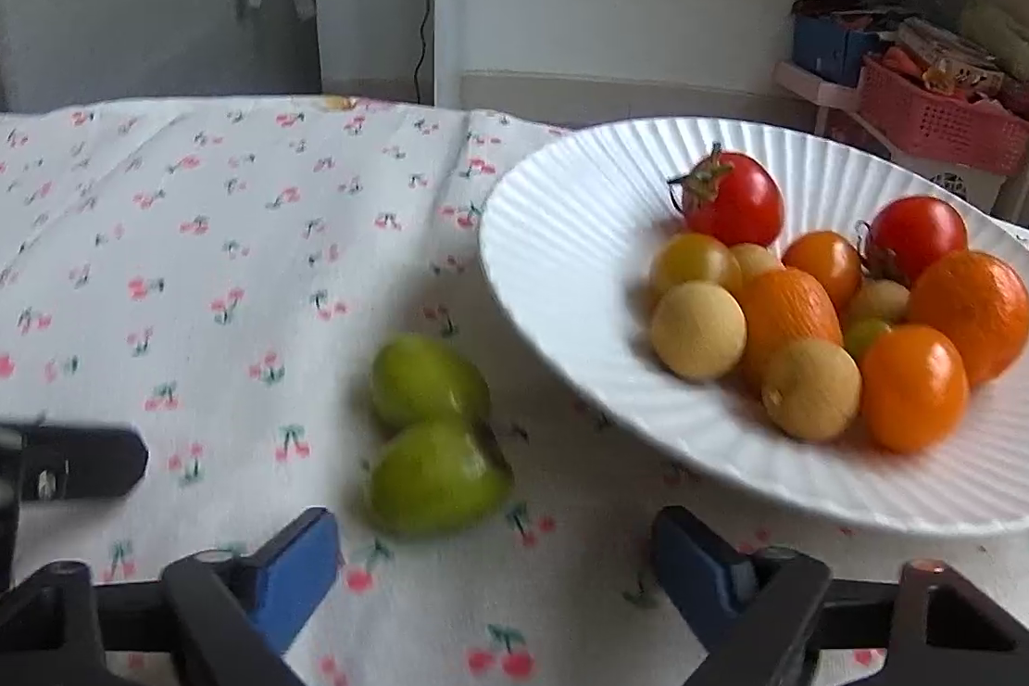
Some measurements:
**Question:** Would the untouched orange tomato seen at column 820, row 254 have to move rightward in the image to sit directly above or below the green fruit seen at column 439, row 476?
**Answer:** no

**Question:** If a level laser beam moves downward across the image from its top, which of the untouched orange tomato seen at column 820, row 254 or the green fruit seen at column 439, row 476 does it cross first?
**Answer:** the untouched orange tomato

